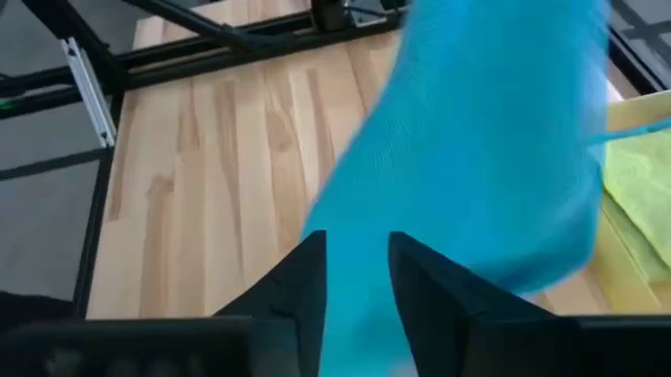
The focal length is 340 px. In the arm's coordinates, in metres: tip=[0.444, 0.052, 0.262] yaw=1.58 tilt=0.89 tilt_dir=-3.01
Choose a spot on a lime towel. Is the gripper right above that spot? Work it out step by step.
Lime towel: pixel (640, 179)
Where the gripper would land: (385, 338)
Error right in the picture ≈ 0.259 m
Error up in the picture ≈ 0.136 m
Picture right, in the arm's axes = (cos(yaw), sin(yaw)) = (cos(1.58), sin(1.58)) = (-0.009, 1.000)
Picture up, in the arm's axes = (-sin(yaw), cos(yaw)) = (-1.000, -0.009)
Move = error right × picture right + error up × picture up = 0.259 × (-0.009, 1.000) + 0.136 × (-1.000, -0.009) = (-0.138, 0.258) m
Goal = tip + move = (0.444, 0.052) + (-0.138, 0.258) = (0.306, 0.310) m
Length of the move = √((-0.138)² + 0.258²) = 0.293 m
Lined up (within 0.02 m)? 0.293 ≥ 0.02, so no
